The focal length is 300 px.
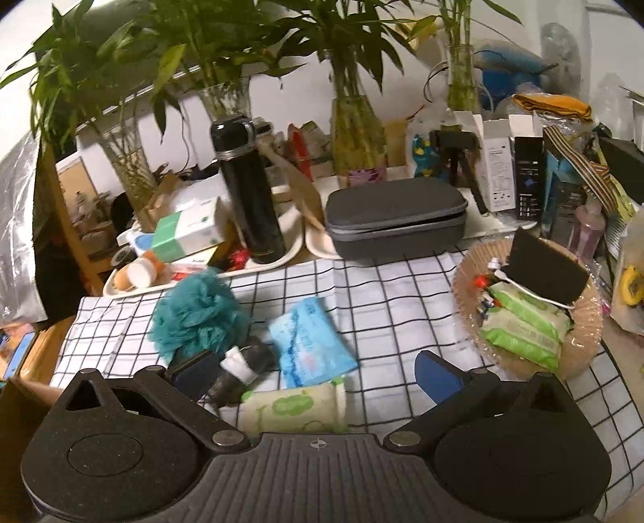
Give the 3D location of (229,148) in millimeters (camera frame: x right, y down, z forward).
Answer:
(-120, -177, 366)

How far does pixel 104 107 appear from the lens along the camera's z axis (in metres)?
0.408

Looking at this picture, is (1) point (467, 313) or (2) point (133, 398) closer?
(2) point (133, 398)

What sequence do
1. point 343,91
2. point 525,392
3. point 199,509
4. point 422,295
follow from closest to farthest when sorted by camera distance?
point 199,509
point 525,392
point 422,295
point 343,91

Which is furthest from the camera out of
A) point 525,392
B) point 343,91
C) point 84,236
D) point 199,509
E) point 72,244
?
point 84,236

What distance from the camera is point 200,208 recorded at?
1.623 feet

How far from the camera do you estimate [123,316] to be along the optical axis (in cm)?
46.3

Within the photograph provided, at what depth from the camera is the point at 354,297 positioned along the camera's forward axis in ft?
1.311

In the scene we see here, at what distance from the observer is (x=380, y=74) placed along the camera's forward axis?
531 mm

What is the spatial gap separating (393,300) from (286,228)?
27.4cm

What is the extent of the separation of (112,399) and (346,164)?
55.9 cm

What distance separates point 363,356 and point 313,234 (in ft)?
0.814

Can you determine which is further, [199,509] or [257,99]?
[257,99]

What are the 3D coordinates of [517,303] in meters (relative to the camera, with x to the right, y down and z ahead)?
(0.226, 0.027, 0.288)

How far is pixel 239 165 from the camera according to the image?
38.5 centimetres

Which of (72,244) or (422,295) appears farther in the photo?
(72,244)

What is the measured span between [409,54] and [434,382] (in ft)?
3.542

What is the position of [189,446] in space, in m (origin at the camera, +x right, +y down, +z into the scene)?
(-0.027, 0.034, 0.051)

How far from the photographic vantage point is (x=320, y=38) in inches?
15.35

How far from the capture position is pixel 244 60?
0.373 metres

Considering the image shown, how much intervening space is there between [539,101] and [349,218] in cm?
50.2

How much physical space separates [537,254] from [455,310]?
13.7cm

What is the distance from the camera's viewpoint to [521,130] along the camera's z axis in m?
0.372
